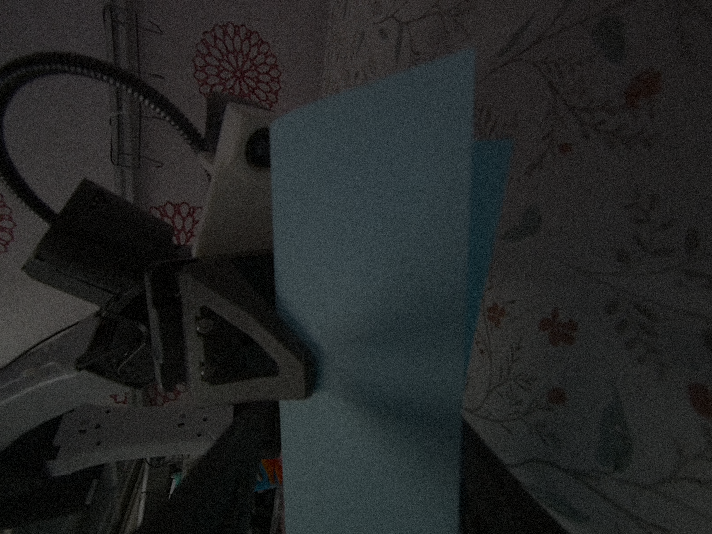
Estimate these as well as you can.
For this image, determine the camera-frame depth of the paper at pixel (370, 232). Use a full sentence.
The camera depth at the paper at pixel (370, 232) is 8.1 centimeters.
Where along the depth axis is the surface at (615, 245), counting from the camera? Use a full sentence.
The photo places the surface at (615, 245) at a depth of 11.9 centimeters.
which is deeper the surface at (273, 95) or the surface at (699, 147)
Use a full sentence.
Comparing how far the surface at (273, 95) and the surface at (699, 147) are from the camera, the farther is the surface at (273, 95).
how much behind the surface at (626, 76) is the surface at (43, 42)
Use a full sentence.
The depth of the surface at (43, 42) minus the depth of the surface at (626, 76) comes out to 37.4 centimeters.
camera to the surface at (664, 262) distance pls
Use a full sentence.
From where the picture was taken, the surface at (664, 262) is about 10.5 centimeters away.
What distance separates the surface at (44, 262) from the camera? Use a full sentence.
The surface at (44, 262) sits 16.5 centimeters from the camera.
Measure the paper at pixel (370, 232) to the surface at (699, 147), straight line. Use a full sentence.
Measured point to point, the paper at pixel (370, 232) and the surface at (699, 147) are 11.2 centimeters apart.
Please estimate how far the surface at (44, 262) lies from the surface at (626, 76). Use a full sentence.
Measured point to point, the surface at (44, 262) and the surface at (626, 76) are 29.3 centimeters apart.
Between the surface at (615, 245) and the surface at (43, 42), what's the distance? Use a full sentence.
The direct distance between the surface at (615, 245) and the surface at (43, 42) works out to 81.3 centimeters.
